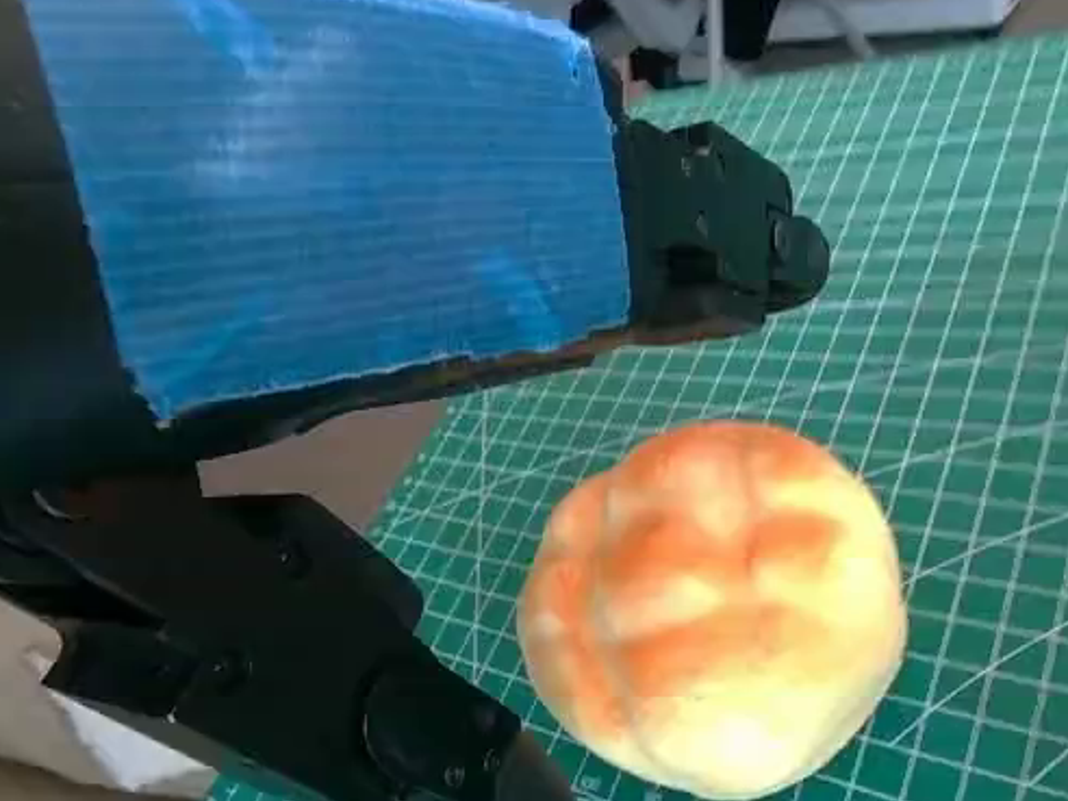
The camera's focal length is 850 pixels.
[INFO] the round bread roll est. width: 0.075 meters.
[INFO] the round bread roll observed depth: 0.146 meters.
